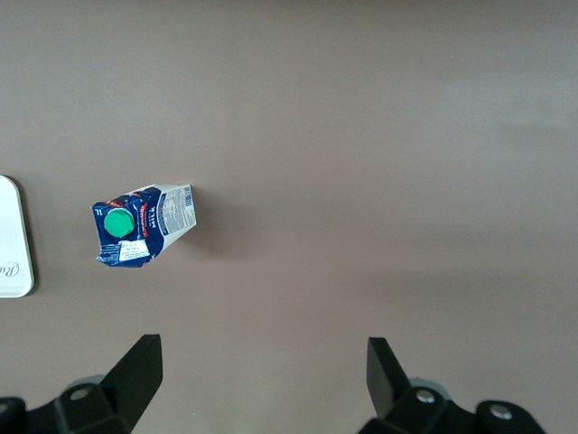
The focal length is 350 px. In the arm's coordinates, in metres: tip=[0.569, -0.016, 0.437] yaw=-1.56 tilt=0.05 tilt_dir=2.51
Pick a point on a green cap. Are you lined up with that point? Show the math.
Green cap: pixel (119, 221)
Going straight down, the gripper lands at: (290, 213)
Gap right in the image ≈ -0.195 m
Gap up in the image ≈ 0.019 m (measured parallel to the ground, though from here the point appears below the landing spot)
Image right, in the arm's axes = (cos(yaw), sin(yaw)) = (cos(-1.56), sin(-1.56)) = (0.011, -1.000)
Image up, in the arm's axes = (-sin(yaw), cos(yaw)) = (1.000, 0.011)
Move = gap right * image right + gap up * image up = -0.195 * (0.011, -1.000) + 0.019 * (1.000, 0.011) = (0.017, 0.195) m
Target = tip + move = (0.569, -0.016) + (0.017, 0.195) = (0.586, 0.179) m
Distance to move = sqrt(0.017^2 + 0.195^2) = 0.196 m
Lined up (within 0.02 m)? 0.196 >= 0.02, so no
